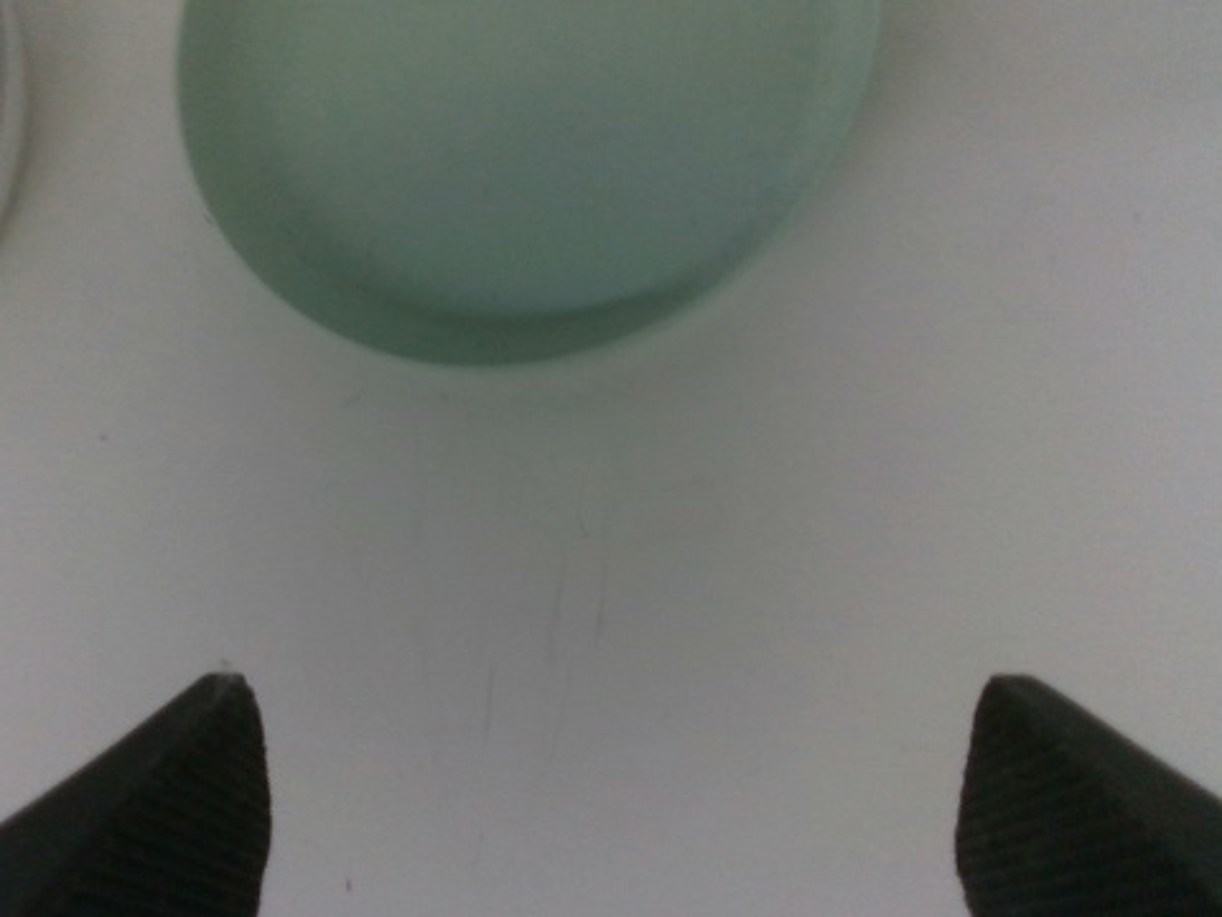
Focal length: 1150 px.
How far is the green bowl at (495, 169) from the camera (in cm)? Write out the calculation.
Actual span: about 15.9 cm
Edges: (199, 182), (808, 182)
Span in the image = 808 - 199 = 609 px
Depth = focal length * actual span / span in the image = 1150 * 15.9 / 609 = 30.0 cm
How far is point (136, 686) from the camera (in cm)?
30.1
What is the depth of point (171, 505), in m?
0.31
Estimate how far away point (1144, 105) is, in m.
0.27
